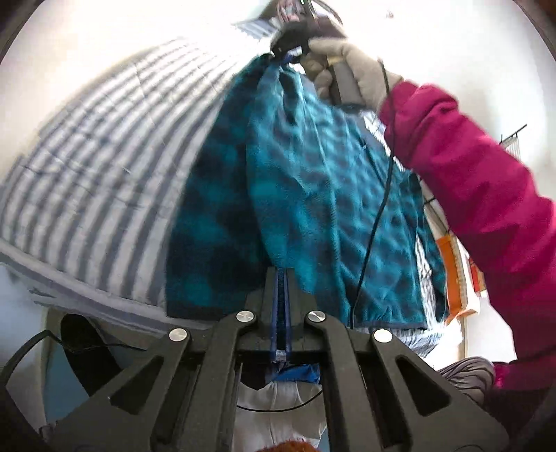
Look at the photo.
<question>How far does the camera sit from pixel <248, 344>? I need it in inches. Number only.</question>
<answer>2.7</answer>
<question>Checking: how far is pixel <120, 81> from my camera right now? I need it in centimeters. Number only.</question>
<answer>17.5</answer>
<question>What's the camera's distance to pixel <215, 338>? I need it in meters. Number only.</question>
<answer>0.065</answer>
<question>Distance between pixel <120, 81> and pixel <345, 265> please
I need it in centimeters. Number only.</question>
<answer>38.9</answer>
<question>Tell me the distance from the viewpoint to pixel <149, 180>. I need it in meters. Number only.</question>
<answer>0.171</answer>
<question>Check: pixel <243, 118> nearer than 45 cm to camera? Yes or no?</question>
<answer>yes</answer>
